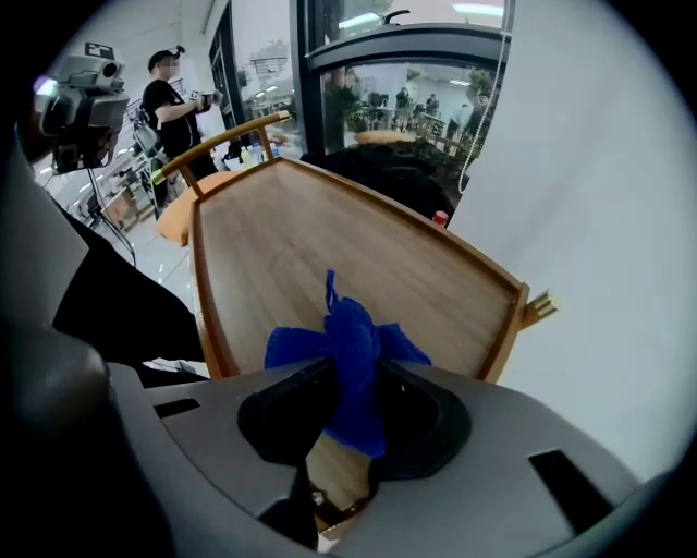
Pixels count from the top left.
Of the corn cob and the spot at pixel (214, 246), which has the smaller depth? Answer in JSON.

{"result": null}

closest to cam between the spot at pixel (361, 183) and the spot at pixel (417, 342)? Answer in JSON.

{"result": "spot at pixel (417, 342)"}

Tell me the distance from the viewpoint to the spot at pixel (354, 324). I need it in centimeters. No need to be exact. Answer in JSON.

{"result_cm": 10}

